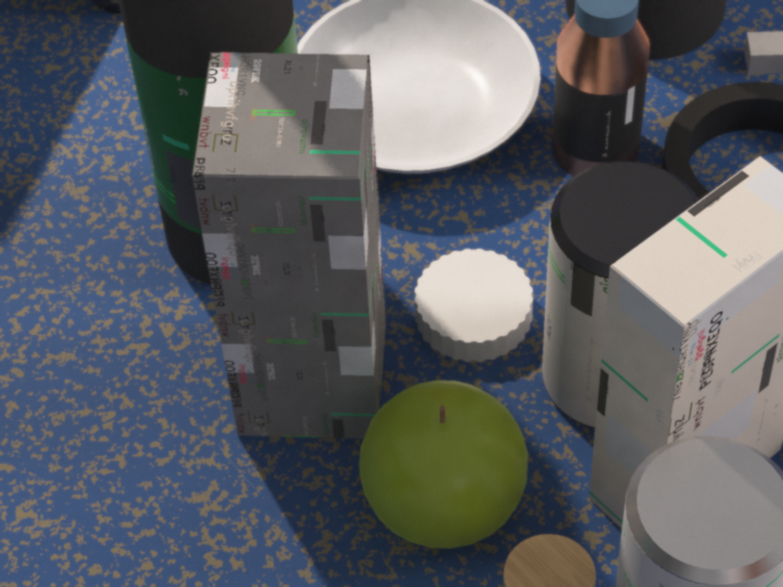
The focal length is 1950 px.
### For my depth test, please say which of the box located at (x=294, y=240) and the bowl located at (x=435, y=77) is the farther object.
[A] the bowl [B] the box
A

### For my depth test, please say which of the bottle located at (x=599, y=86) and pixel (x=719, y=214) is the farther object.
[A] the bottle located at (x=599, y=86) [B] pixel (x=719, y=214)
A

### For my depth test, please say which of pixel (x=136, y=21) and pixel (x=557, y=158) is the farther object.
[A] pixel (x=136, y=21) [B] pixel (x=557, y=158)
B

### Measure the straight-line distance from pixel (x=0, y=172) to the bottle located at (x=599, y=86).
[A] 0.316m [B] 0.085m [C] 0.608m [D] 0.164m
A

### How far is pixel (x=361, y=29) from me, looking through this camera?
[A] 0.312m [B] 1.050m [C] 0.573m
B

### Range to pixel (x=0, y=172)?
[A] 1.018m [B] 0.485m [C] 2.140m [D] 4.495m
A

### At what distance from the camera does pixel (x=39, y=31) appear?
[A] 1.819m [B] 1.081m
B

